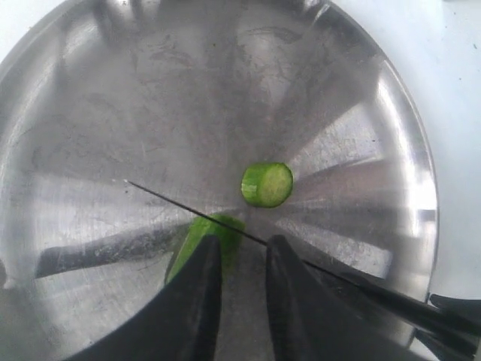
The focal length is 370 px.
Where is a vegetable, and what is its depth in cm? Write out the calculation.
Pixel: (267, 184)
Opposite edges: (240, 185), (292, 185)
Size in the image = 292 - 240 = 52 px
Actual size ≈ 2.7 cm
Distance from the camera = focal length × actual size / size in the image = 370 × 2.7 / 52 = 19.2 cm
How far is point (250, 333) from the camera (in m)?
0.187
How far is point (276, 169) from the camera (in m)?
0.180
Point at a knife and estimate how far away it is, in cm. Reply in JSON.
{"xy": [189, 208], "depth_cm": 17.1}
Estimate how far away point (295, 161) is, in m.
0.201
